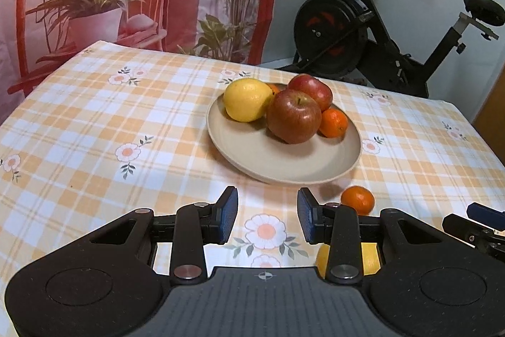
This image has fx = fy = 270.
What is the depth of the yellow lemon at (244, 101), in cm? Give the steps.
Actual span ≈ 5.9 cm
Opposite edges: (236, 121), (255, 79)
Span in pixels = sqrt((255 - 236)^2 + (121 - 79)^2) = 46 px
Distance from the camera = focal length * actual span / span in pixels = 270 * 5.9 / 46 = 34.6 cm
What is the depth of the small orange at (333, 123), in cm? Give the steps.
Actual span ≈ 3.9 cm
Opposite edges: (330, 138), (337, 109)
Span in pixels = sqrt((337 - 330)^2 + (138 - 109)^2) = 30 px
Distance from the camera = focal length * actual span / span in pixels = 270 * 3.9 / 30 = 35.1 cm
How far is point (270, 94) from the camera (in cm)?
33.2
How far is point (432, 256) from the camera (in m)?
0.058
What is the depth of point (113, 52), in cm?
46.5
